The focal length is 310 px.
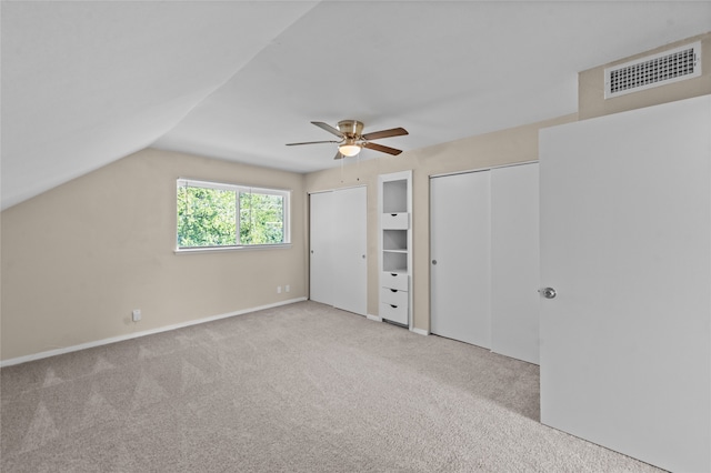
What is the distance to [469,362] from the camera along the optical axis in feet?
10.1

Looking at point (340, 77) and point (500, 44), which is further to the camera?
point (340, 77)

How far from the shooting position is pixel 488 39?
168 cm

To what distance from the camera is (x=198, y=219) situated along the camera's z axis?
439 cm

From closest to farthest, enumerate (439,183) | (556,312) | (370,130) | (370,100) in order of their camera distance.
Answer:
(556,312)
(370,100)
(370,130)
(439,183)

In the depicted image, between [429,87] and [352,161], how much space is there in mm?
2510

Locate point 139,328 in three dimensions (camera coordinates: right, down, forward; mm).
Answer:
(-2631, 1116, 3797)

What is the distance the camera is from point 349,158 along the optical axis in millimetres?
4488

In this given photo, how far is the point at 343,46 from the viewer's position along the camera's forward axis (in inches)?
68.1

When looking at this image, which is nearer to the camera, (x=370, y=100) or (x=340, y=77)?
(x=340, y=77)

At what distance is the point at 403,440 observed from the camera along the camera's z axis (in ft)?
6.36

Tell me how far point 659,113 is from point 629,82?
1.19ft

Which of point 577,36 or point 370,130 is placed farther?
point 370,130

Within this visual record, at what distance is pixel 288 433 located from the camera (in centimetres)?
199

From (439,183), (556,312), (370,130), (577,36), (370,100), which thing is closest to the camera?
(577,36)

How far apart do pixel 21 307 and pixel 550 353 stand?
15.4ft

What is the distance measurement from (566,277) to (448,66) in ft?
5.05

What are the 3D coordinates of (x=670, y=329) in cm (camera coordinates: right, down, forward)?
(169, 50, 167)

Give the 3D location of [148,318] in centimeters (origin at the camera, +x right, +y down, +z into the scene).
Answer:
(-257, 101, 387)

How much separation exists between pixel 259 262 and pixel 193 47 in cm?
401

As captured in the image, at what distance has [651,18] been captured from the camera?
5.13 ft

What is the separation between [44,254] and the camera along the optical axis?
3.20 m

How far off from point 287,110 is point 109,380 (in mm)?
2769
